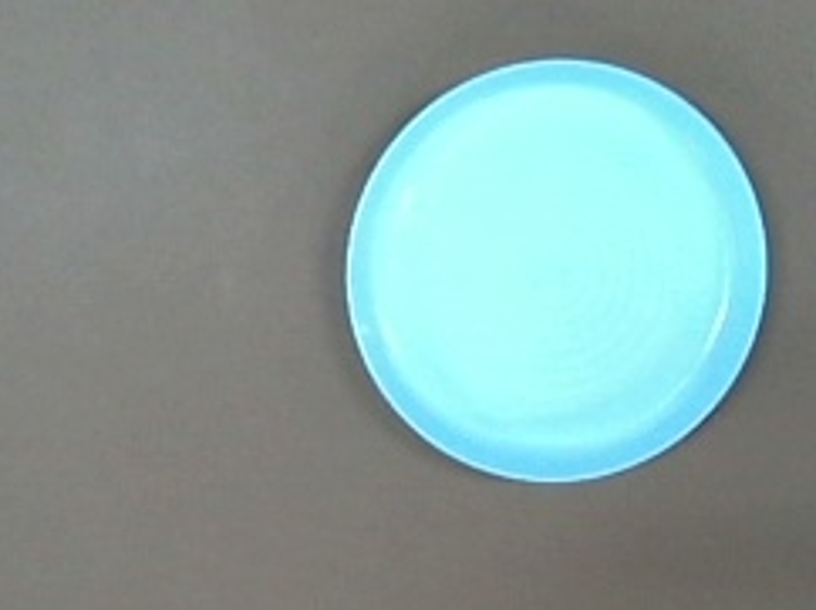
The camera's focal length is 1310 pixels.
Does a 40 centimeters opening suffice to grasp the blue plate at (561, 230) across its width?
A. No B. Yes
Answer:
B. Yes
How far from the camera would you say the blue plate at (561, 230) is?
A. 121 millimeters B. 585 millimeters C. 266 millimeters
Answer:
B. 585 millimeters
